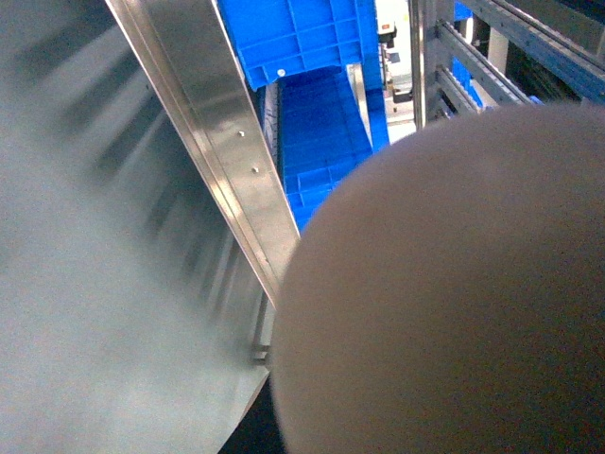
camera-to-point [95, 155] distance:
0.71 meters
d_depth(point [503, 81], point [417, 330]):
0.79 meters
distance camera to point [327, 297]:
0.07 meters
